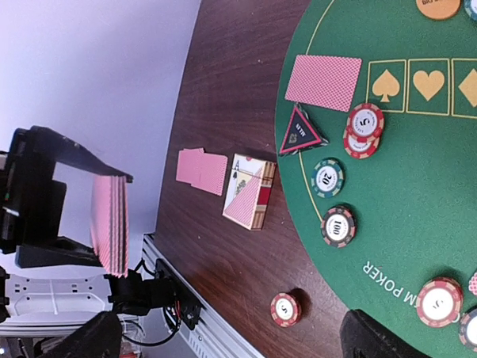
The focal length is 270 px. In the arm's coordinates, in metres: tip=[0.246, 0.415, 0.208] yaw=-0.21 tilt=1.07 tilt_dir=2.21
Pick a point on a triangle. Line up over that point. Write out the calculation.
Triangle: pixel (301, 135)
Going straight down, the gripper lands at: (400, 270)
Gap right in the picture ≈ -0.093 m
Gap up in the picture ≈ 0.153 m
Picture right, in the arm's axes = (cos(yaw), sin(yaw)) = (cos(-0.21), sin(-0.21)) = (0.978, -0.208)
Picture up, in the arm's axes = (-sin(yaw), cos(yaw)) = (0.208, 0.978)
Move = gap right × picture right + gap up × picture up = -0.093 × (0.978, -0.208) + 0.153 × (0.208, 0.978) = (-0.059, 0.169) m
Target = tip + move = (0.246, 0.415) + (-0.059, 0.169) = (0.187, 0.584) m
Length of the move = √((-0.059)² + 0.169²) = 0.179 m
Lined up to begin with (within 0.02 m)? 0.179 ≥ 0.02, so no
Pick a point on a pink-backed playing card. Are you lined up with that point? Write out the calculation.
Pink-backed playing card: pixel (322, 79)
Going straight down, the gripper lands at: (400, 270)
Gap right in the picture ≈ -0.056 m
Gap up in the picture ≈ 0.215 m
Picture right, in the arm's axes = (cos(yaw), sin(yaw)) = (cos(-0.21), sin(-0.21)) = (0.978, -0.208)
Picture up, in the arm's axes = (-sin(yaw), cos(yaw)) = (0.208, 0.978)
Move = gap right × picture right + gap up × picture up = -0.056 × (0.978, -0.208) + 0.215 × (0.208, 0.978) = (-0.010, 0.222) m
Target = tip + move = (0.246, 0.415) + (-0.010, 0.222) = (0.236, 0.637) m
Length of the move = √((-0.010)² + 0.222²) = 0.222 m
Lined up (within 0.02 m)? 0.222 ≥ 0.02, so no
